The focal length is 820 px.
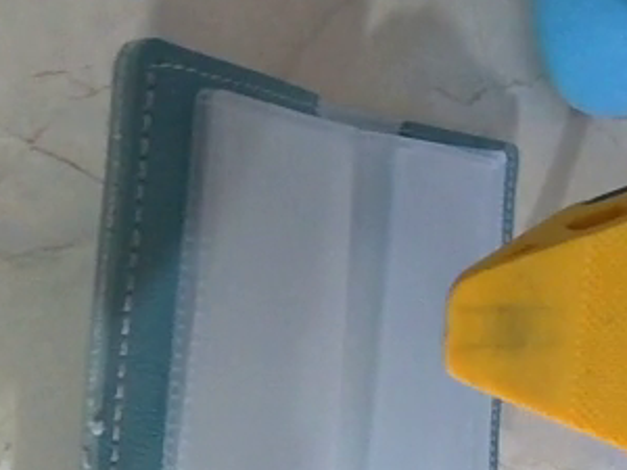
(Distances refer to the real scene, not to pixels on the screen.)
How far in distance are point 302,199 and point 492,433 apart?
0.108m

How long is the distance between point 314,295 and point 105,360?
4.7cm

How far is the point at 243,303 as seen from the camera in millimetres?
142

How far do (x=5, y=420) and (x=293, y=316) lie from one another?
0.056 metres

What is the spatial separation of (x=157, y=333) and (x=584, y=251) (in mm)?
65

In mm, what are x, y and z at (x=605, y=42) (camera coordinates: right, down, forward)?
(76, -50, 228)

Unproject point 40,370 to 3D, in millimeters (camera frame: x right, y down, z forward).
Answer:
(-43, 21, 124)

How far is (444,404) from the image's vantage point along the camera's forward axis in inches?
8.03

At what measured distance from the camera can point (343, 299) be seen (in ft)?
0.546

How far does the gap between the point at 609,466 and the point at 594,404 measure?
228 mm

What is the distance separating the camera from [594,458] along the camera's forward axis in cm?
32.0

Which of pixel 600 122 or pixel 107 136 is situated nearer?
pixel 107 136

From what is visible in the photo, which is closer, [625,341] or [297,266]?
[625,341]

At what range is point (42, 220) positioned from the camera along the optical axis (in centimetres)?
12.2

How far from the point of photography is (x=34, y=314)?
0.122 m

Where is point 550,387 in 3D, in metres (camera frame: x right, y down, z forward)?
(0.036, 0.023, 0.128)

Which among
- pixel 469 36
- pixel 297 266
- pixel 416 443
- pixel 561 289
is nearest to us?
pixel 561 289

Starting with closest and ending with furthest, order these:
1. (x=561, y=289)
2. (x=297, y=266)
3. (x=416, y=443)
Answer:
(x=561, y=289), (x=297, y=266), (x=416, y=443)

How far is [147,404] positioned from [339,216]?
0.057m

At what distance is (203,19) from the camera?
147 millimetres

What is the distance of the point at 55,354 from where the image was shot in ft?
0.412

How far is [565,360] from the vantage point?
12.7 cm

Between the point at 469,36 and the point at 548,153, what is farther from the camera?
the point at 548,153
